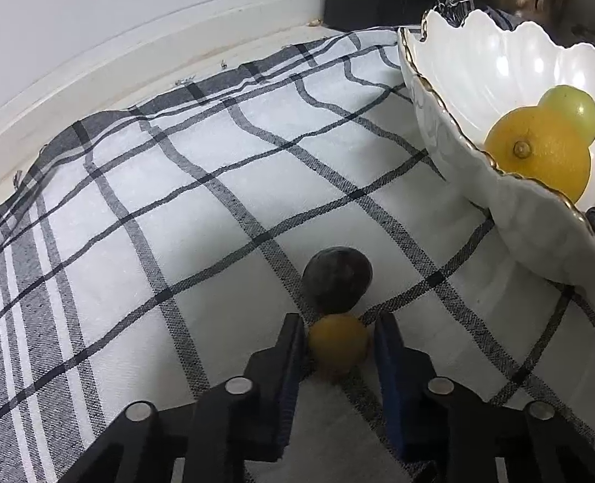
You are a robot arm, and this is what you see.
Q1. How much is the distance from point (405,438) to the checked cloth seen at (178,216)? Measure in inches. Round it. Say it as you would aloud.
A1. Six inches.

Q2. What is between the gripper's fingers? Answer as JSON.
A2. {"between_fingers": "small round yellowish object"}

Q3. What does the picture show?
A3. A black gripper is at a small round yellowish object beside a dark round one on a checked cloth, near a white scalloped bowl of fruit.

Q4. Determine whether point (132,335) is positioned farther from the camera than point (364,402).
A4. Yep.

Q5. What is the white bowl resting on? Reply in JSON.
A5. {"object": "white bowl", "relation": "on", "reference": "checked cloth"}

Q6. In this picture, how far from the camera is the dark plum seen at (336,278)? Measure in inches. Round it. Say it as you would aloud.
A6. Five inches.

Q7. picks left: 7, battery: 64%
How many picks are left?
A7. There are 7 picks left.

